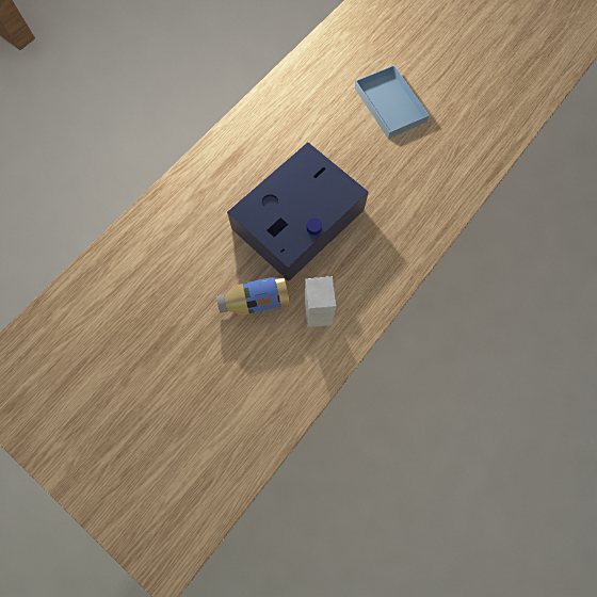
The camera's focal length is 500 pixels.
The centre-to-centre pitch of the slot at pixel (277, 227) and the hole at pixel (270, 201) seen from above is 5.2 cm.
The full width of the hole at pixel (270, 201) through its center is 2.9 cm.
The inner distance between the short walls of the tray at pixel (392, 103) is 13.6 cm.
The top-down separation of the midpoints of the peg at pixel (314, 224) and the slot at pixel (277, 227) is 6.2 cm.
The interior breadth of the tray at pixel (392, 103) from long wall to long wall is 8.7 cm.
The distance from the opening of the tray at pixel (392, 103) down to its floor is 1.8 cm.
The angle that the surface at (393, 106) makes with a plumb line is 90°.
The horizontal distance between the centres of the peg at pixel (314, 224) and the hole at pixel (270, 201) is 9.2 cm.
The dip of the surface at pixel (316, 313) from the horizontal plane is 90°.
